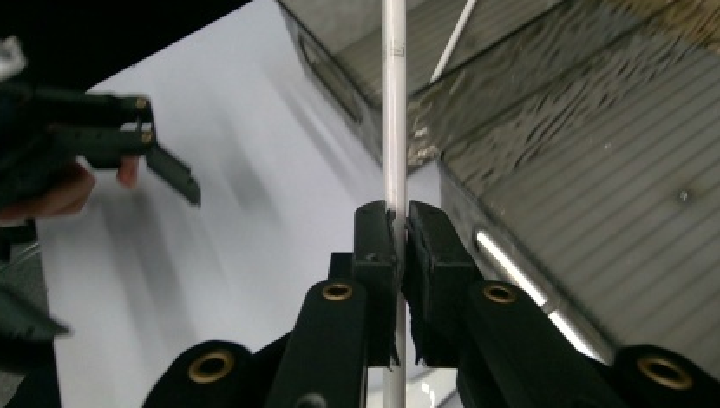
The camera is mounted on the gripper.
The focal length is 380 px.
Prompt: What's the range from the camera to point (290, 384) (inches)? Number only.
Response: 1.9

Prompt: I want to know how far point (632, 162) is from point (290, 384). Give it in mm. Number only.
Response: 275

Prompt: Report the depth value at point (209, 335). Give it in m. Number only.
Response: 0.242

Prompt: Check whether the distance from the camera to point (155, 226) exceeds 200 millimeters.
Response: yes

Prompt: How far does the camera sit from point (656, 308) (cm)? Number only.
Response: 20.2

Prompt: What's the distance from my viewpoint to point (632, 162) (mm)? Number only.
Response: 244

